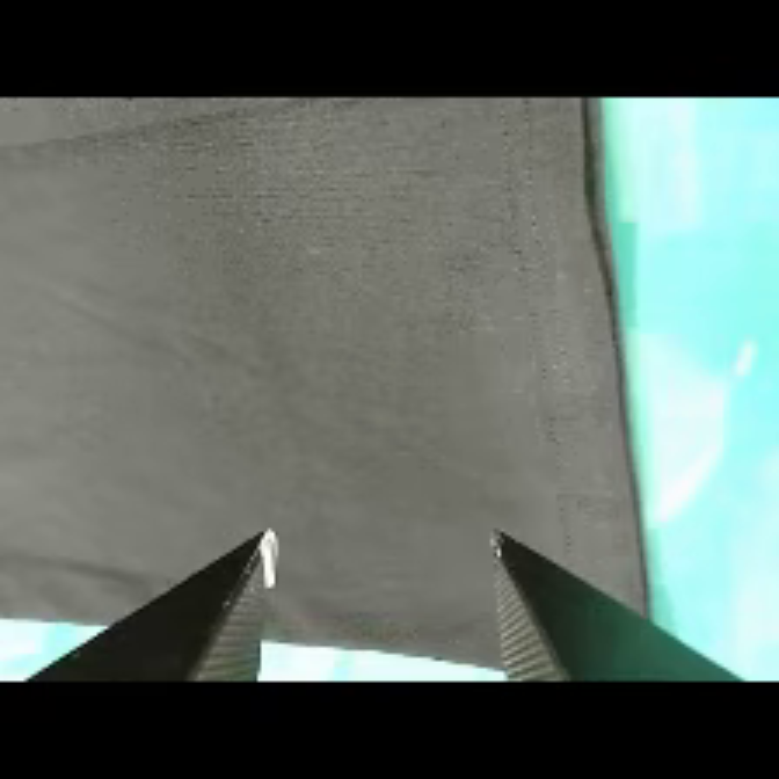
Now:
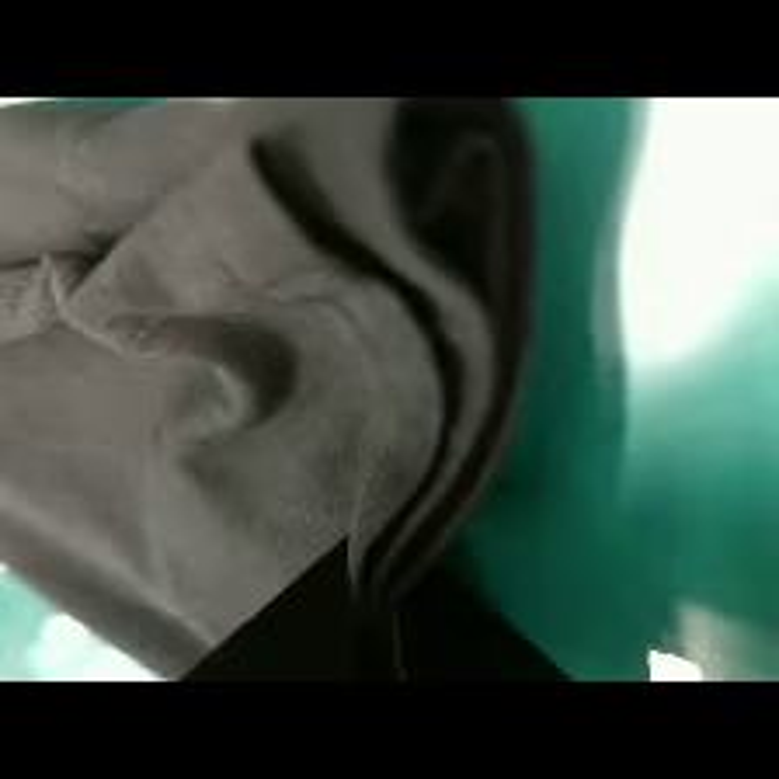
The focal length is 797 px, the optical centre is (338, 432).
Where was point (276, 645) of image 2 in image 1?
on the gripper
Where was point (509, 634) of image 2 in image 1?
on the gripper
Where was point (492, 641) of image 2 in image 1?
on the gripper
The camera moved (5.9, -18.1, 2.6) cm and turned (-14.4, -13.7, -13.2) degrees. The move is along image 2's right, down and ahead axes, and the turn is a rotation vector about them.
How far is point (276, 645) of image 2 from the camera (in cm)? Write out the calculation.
Same point in image 1: it moves with the camera, so can't triangulate
Estimated depth ≈ 11.1 cm
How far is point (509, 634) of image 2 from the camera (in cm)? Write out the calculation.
Same point in image 1: it moves with the camera, so can't triangulate
Estimated depth ≈ 11.9 cm
